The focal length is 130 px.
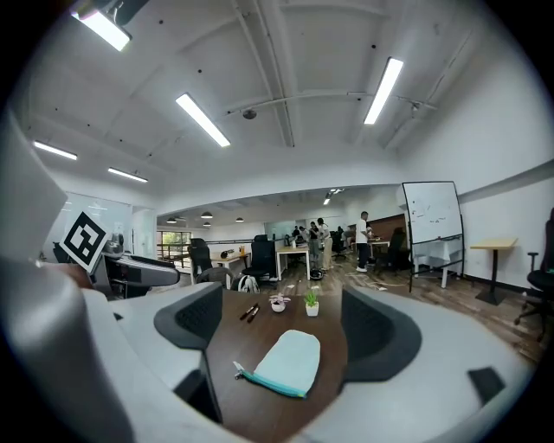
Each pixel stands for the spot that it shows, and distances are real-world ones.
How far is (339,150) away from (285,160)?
55.03 inches

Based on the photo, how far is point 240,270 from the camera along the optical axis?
8.935 feet

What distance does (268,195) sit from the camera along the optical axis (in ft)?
10.48

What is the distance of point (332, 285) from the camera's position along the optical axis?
2.43 meters

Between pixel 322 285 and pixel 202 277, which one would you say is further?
pixel 322 285

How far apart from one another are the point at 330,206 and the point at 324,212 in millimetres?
386

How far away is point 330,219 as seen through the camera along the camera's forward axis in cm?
547.7

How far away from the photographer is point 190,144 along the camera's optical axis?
2.74 meters

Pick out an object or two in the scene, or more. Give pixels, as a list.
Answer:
- pouch [288,362]

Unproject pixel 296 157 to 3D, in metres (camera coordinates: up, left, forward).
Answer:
(1.613, -0.390, 3.057)

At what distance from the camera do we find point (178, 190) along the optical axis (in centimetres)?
375.1

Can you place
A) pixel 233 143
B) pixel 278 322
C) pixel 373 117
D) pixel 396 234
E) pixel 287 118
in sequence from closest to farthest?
pixel 278 322 → pixel 373 117 → pixel 287 118 → pixel 396 234 → pixel 233 143

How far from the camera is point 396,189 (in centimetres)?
272.9

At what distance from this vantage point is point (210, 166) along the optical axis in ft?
11.49

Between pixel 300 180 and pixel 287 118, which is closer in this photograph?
pixel 287 118

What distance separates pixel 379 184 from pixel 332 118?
72.77 inches

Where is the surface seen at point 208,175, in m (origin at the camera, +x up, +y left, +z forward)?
(1.421, 2.187, 3.511)

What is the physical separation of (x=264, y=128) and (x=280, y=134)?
1.396 feet
